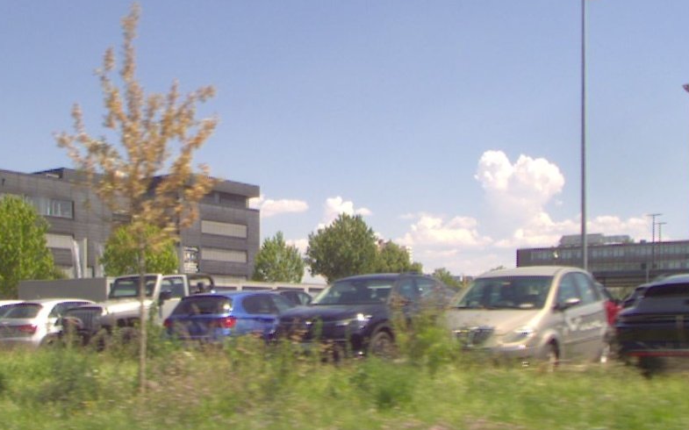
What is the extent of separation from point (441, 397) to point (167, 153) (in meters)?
4.10

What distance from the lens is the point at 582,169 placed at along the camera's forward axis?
27052 millimetres

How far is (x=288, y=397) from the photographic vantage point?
891 cm

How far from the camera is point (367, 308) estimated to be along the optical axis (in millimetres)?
13635

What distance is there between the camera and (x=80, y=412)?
8645 mm

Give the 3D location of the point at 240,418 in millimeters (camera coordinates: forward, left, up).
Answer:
(8537, 1058, -1976)

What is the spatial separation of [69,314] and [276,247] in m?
62.1

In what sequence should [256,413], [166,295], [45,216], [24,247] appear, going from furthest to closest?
[45,216] → [24,247] → [166,295] → [256,413]

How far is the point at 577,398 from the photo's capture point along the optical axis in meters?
9.25

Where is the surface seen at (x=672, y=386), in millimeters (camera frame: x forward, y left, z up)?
(9566, -3472, -1786)

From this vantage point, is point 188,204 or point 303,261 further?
point 303,261

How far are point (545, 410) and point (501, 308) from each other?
3720mm

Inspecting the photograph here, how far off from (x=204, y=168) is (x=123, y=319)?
7.34 m

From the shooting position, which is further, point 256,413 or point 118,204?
point 118,204

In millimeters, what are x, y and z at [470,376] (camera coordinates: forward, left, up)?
(10181, -1459, -1824)

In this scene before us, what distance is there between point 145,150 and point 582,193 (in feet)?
65.2

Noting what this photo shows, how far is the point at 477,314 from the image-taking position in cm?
1204

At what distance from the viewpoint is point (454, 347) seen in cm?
1120

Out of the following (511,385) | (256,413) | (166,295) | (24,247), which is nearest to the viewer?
(256,413)

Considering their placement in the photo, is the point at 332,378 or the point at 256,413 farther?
the point at 332,378

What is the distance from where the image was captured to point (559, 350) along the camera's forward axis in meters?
11.0

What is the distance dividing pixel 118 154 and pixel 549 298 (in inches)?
240

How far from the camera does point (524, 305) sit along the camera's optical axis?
1208 centimetres
